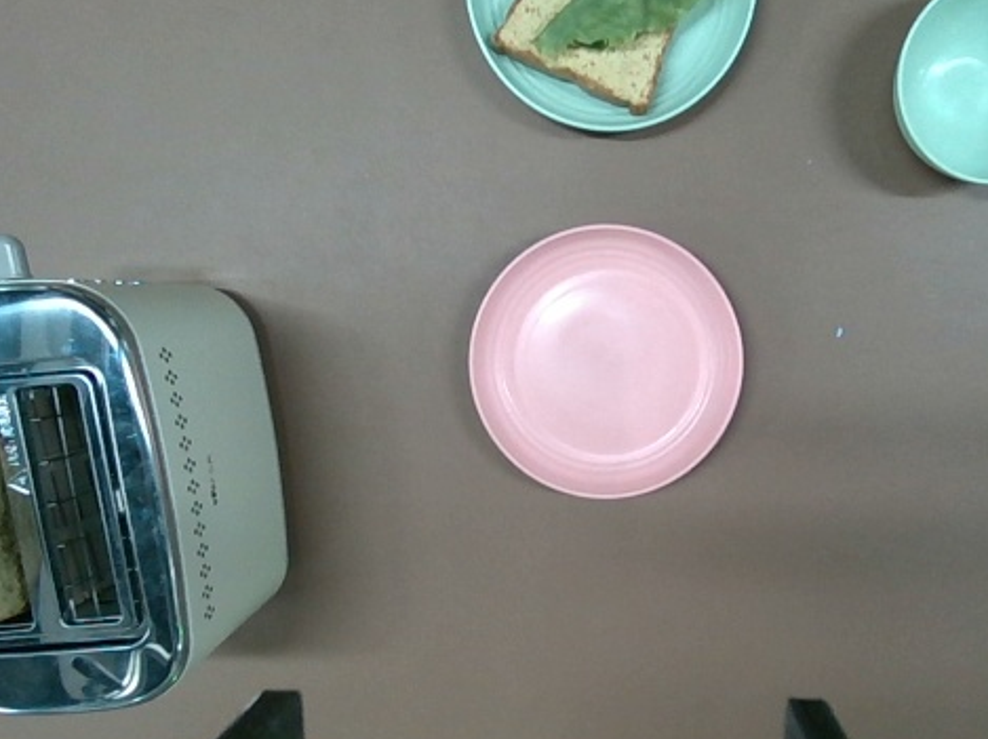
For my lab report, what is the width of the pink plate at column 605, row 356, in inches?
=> Somewhere near 7.9 in.
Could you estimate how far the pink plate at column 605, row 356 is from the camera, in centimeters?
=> That's 61.1 cm.
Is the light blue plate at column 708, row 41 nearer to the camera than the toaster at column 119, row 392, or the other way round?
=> The toaster is nearer.
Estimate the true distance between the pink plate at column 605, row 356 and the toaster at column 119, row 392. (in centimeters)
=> 31.8 cm or so.
